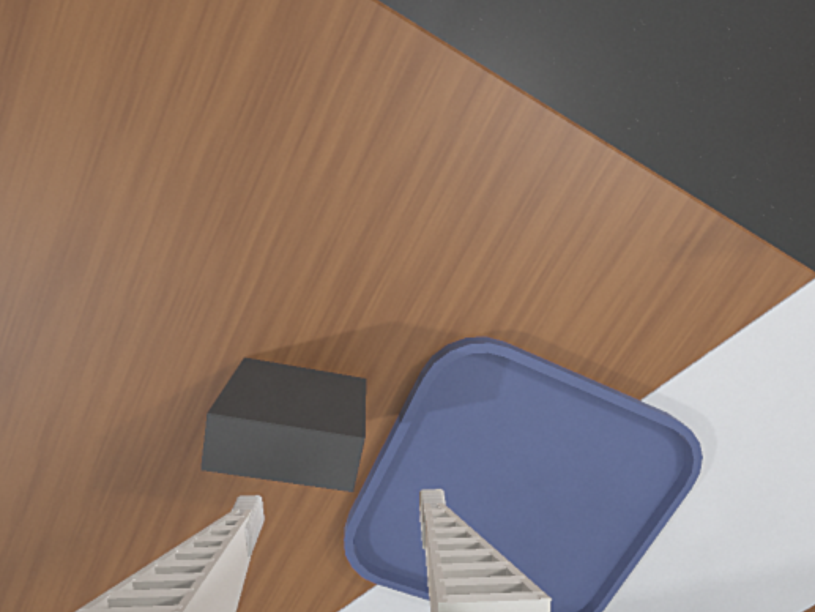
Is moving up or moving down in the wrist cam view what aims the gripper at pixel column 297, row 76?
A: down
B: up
B
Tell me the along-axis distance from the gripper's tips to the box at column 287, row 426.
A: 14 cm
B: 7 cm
B
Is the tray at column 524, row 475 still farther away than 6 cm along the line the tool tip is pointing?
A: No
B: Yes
B
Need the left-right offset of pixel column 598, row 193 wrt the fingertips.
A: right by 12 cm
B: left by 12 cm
A
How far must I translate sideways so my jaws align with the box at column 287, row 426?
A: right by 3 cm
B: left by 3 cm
B
